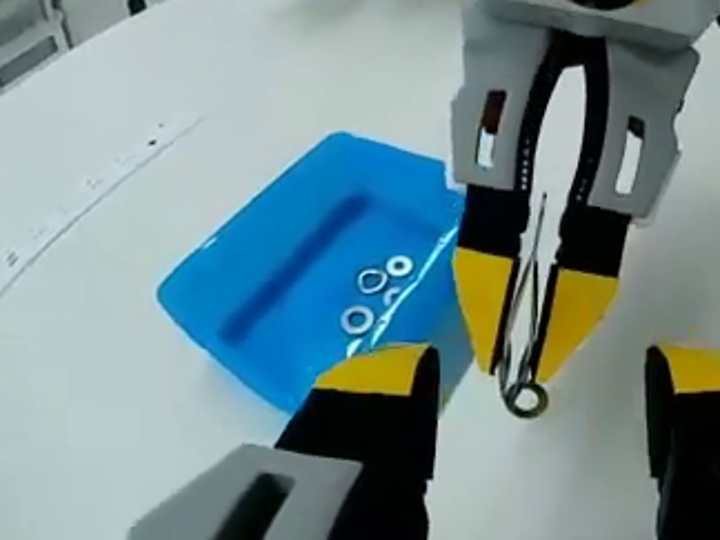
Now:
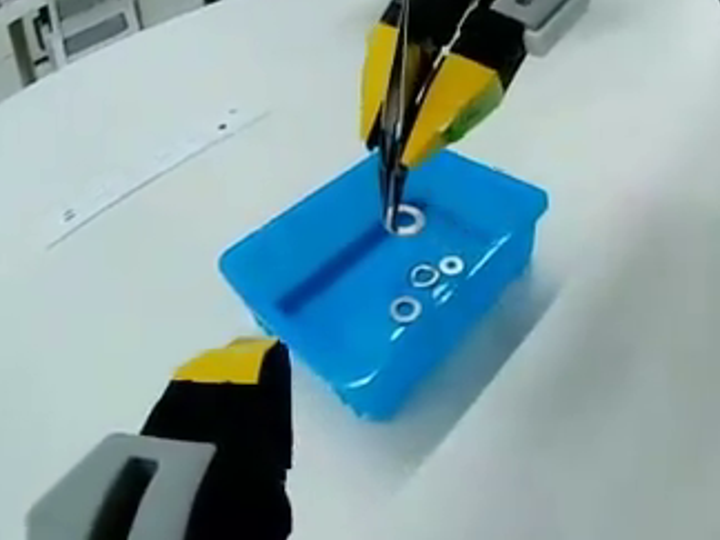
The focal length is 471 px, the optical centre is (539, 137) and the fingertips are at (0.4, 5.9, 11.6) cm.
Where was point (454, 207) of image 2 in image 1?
[396, 202]
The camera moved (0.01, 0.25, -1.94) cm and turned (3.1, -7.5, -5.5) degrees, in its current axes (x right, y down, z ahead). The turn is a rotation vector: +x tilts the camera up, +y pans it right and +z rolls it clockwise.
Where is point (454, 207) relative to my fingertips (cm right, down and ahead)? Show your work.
In image 1: (396, 202)
Lens distortion: small
Without the rotation = (396, 202) rotated by (-3.1, 7.5, 5.5) degrees = (454, 215)
Parallax in y = 215 − 207 = 8 px, too small to triangulate
Estimated depth ≈ 32.4 cm
Right of the camera = (x − centre x) × depth / focal length = (454 − 539) × 32.4 / 471 = -5.8 cm
Down from the camera = (y − centre y) × depth / focal length = (207 − 137) × 32.4 / 471 = 4.8 cm
From the fingertips = (right, down, depth) − fingertips = (-5.8, 4.8, 32.4) − (0.4, 5.9, 11.6) = (-6.2, -1.1, 20.8) cm
Between the fingers? no
